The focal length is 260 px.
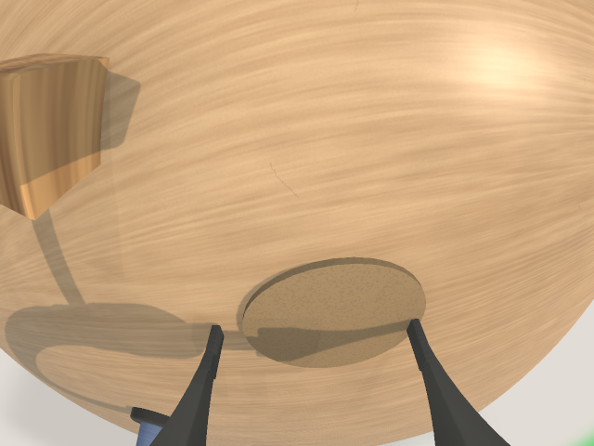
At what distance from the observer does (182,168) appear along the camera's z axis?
0.266 ft

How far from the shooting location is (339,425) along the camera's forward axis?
0.996ft

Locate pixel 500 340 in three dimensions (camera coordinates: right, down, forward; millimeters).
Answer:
(197, 114, 181)

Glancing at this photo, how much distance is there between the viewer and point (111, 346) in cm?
15.8

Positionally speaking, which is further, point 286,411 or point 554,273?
point 286,411

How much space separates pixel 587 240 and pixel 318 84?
233 millimetres

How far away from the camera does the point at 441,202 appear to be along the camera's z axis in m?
0.092

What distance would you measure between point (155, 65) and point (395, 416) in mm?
470

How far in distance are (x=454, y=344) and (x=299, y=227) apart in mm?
171

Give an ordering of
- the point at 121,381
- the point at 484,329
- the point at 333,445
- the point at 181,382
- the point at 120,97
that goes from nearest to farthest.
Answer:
the point at 120,97, the point at 484,329, the point at 181,382, the point at 121,381, the point at 333,445

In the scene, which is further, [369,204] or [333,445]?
[333,445]

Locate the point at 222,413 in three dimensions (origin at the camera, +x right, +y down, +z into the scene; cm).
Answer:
(-9.1, 23.1, 25.1)

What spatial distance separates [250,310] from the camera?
0.388 feet

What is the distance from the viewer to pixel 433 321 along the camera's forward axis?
0.142m

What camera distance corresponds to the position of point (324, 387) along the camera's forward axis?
7.64 inches

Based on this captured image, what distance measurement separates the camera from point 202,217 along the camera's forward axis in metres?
0.093

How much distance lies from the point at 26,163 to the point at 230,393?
0.238 m

